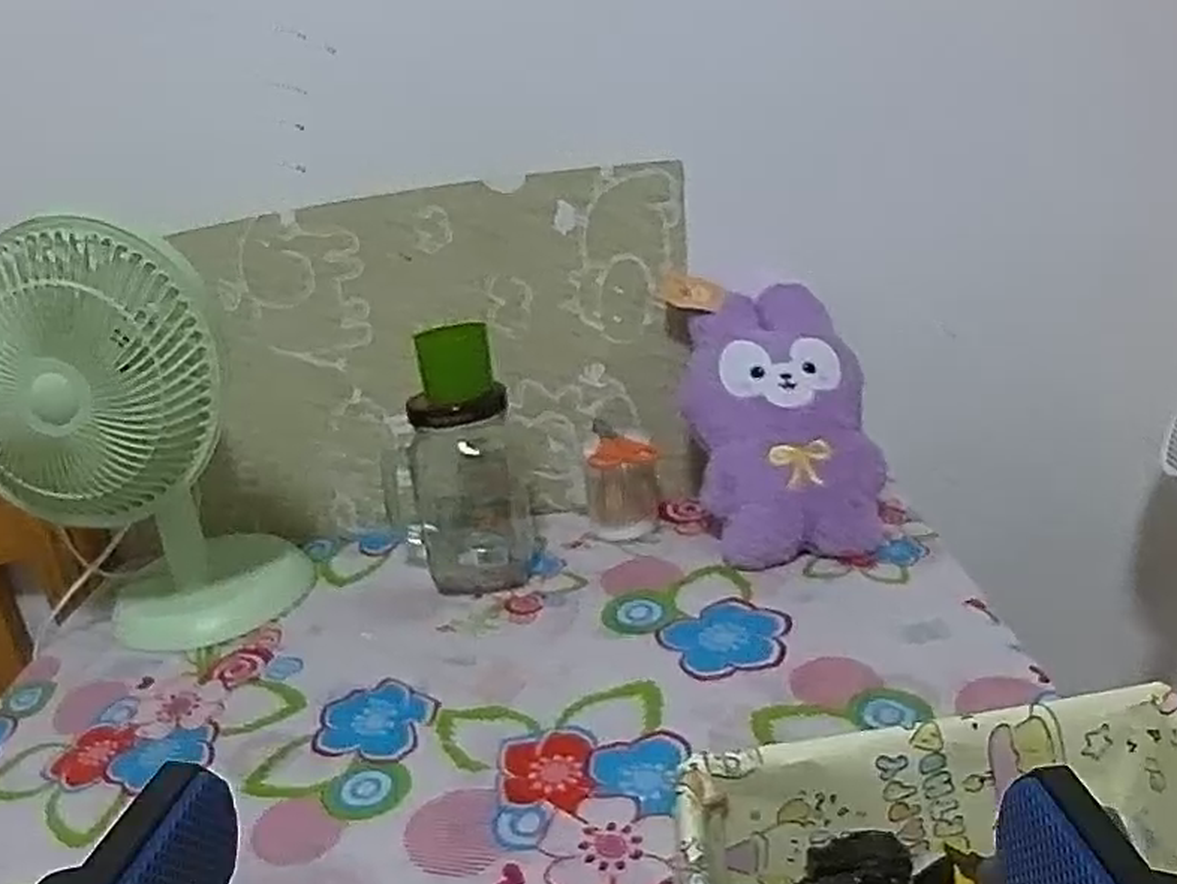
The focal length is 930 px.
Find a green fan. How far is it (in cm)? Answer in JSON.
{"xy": [77, 345], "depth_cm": 48.6}
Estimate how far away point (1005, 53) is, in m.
0.65
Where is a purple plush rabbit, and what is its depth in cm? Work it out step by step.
Position in the image: (774, 385)
Edge pixels: (704, 446), (859, 411)
Apparent size = sqrt((859 - 704)^2 + (446 - 411)^2) = 159 px
True size: about 11.6 cm
Depth = focal length * true size / apparent size = 930 * 11.6 / 159 = 67.8 cm
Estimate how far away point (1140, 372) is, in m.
0.76
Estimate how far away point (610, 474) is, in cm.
68.1
